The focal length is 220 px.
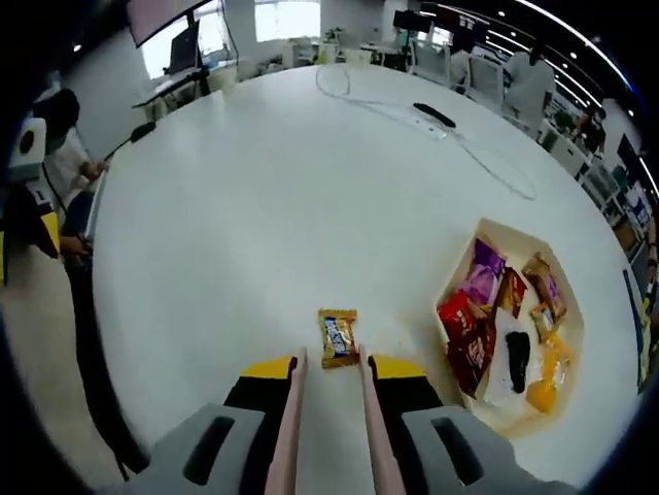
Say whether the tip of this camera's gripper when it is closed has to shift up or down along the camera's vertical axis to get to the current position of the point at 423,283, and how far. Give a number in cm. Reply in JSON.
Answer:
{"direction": "up", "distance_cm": 3.2}

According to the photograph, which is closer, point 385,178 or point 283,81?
point 385,178

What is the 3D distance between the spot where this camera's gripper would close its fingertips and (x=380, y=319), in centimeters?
3.9

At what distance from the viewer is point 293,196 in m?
0.223

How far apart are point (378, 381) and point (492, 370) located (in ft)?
0.335

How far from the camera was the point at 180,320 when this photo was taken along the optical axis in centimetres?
14.9

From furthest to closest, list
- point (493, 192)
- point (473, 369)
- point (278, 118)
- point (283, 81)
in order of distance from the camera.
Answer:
point (283, 81) → point (278, 118) → point (493, 192) → point (473, 369)

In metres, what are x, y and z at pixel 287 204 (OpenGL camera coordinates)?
(-0.047, 0.052, -0.216)

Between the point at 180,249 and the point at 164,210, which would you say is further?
the point at 164,210

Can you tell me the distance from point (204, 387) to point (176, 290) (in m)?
0.092

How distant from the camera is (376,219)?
0.682 feet

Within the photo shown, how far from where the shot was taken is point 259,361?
0.138m

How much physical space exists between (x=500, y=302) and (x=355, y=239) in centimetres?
14.2

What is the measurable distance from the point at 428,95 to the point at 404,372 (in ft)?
2.379

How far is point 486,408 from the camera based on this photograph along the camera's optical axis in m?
0.095

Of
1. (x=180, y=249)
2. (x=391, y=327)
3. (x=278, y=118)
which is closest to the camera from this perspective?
(x=391, y=327)

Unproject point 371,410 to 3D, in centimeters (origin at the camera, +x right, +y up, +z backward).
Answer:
(1.3, -5.4, -6.1)

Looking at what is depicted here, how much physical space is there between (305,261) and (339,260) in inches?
1.12

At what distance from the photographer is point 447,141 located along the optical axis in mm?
311

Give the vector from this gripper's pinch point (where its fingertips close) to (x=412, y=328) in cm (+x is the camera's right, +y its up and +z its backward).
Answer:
(4.9, 0.0, -2.5)

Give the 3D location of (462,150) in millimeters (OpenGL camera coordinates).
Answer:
(228, 186, -302)

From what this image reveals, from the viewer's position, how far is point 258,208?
0.699 feet

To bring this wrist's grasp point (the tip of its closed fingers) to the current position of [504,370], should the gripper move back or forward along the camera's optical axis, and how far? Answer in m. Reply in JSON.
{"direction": "back", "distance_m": 0.022}

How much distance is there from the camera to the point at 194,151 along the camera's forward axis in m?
0.290

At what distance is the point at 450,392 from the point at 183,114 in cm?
80.1

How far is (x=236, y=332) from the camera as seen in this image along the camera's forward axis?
0.148 meters

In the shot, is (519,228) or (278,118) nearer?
(519,228)
